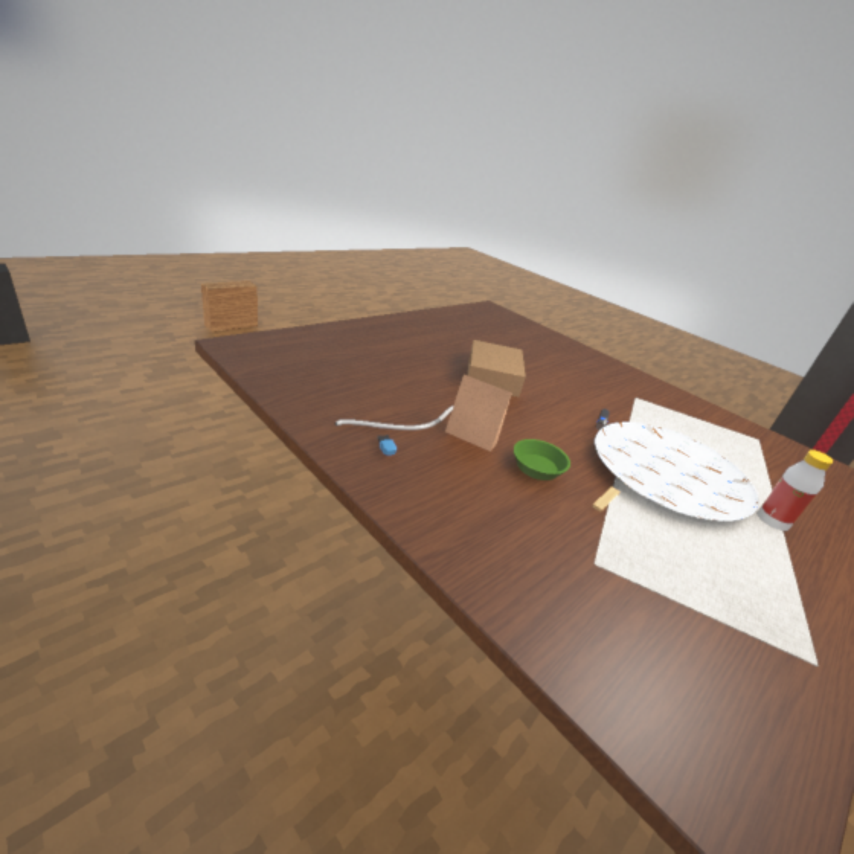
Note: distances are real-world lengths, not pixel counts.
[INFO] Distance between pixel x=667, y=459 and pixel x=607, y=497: 20.8 cm
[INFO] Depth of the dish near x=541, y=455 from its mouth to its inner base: 2.0 cm
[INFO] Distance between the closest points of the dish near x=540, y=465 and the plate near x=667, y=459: 6.1 cm
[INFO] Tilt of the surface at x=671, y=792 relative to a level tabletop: 0 degrees
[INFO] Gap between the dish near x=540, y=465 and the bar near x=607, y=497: 6.2 cm
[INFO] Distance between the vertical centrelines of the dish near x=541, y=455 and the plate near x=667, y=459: 23.7 cm
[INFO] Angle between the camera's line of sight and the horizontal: 32 degrees
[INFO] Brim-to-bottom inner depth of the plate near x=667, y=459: 1.8 cm
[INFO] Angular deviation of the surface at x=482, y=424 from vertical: 16 degrees
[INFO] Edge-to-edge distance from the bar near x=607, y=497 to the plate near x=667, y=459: 1.5 cm
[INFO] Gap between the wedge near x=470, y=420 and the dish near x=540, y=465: 3.3 cm
